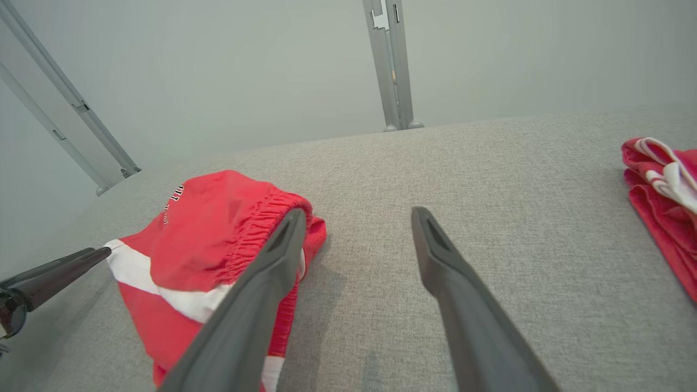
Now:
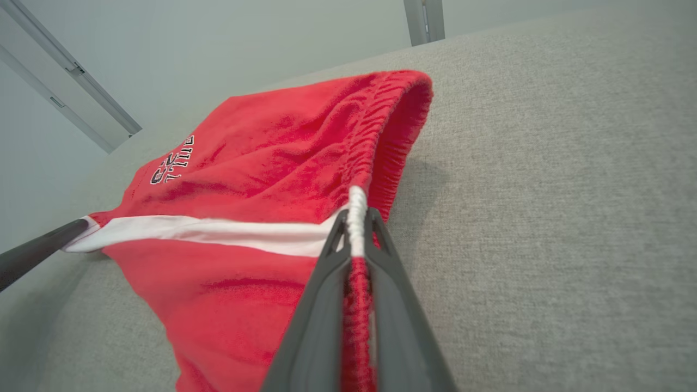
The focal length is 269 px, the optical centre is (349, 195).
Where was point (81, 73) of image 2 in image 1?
[86, 110]
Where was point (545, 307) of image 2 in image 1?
[401, 367]
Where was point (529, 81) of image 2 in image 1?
[438, 187]
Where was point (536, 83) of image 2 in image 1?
[442, 190]
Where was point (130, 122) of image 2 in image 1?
[125, 158]
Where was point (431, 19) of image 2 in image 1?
[402, 100]
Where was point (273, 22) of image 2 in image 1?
[268, 89]
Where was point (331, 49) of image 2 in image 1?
[316, 115]
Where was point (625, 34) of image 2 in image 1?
[516, 154]
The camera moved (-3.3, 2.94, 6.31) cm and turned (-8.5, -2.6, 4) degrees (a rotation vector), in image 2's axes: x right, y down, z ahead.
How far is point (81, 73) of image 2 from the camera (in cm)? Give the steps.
In image 1: (86, 110)
Lens distortion: too large to triangulate
Depth ≈ 80.6 cm
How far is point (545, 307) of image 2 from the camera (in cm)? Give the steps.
In image 1: (401, 367)
Lens distortion: small
With the camera's turn undone = (401, 367) rotated by (8.5, 2.6, -4) degrees = (419, 313)
Disparity in x = 419 − 545 = -126 px
Pixels from centre = 419 − 349 = 70 px
Depth = (focal length × move right − pixels from centre × move ahead) / disparity = (269 × (-3.3) − 70 × 6.31) / (-126) = (-887.7 − 441.7) / (-126) = -1329.4 / (-126) = 10.6 cm
